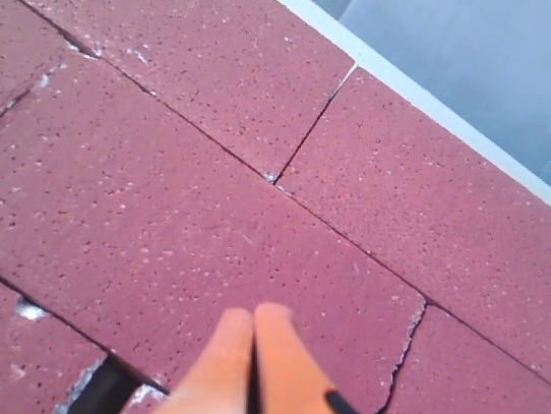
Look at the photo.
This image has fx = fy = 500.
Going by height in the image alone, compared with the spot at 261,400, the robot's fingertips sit higher.
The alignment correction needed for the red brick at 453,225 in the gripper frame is 5 in right and 2 in down.
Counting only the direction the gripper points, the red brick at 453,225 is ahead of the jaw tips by 7 in.
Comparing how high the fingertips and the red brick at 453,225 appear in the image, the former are lower.
